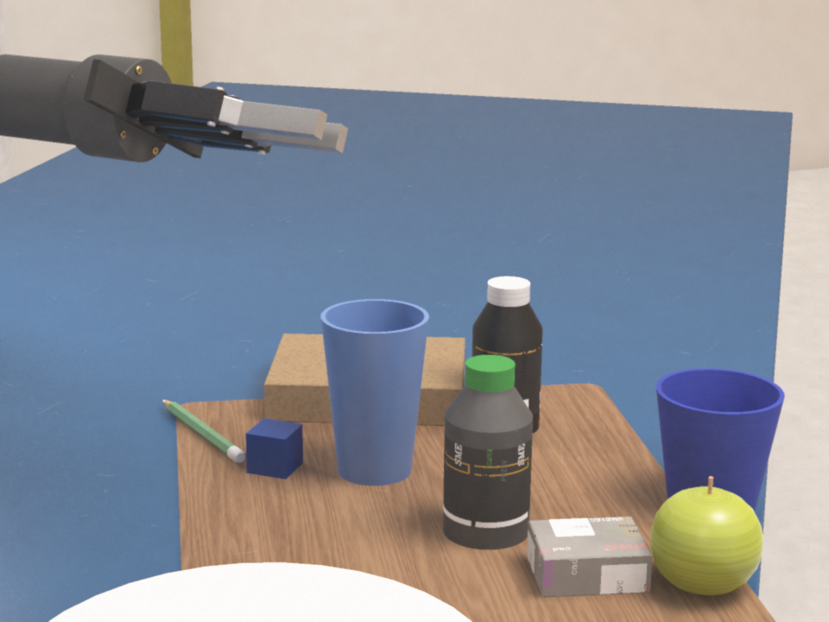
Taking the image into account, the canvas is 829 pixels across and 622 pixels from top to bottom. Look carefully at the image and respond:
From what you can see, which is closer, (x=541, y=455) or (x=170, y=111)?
(x=170, y=111)

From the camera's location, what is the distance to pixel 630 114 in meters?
2.278

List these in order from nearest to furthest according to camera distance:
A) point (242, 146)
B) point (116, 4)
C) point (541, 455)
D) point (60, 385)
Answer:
1. point (242, 146)
2. point (541, 455)
3. point (60, 385)
4. point (116, 4)

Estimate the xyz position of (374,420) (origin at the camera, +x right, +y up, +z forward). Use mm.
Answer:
(-26, -72, 1037)

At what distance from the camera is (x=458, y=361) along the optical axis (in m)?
1.201

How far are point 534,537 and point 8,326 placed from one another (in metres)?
0.614

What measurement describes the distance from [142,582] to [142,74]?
295 mm

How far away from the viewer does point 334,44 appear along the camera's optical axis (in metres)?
4.371

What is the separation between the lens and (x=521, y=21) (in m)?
4.550

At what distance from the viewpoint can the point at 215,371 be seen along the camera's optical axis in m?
1.266

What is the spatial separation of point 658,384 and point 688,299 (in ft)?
1.481

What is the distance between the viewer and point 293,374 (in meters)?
1.172

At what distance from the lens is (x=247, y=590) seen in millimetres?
884

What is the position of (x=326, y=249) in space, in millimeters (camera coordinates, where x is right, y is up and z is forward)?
(-89, 62, 1601)

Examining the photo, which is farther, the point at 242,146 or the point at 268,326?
the point at 268,326

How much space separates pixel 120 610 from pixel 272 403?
0.319 metres

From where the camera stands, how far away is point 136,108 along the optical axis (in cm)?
90.2
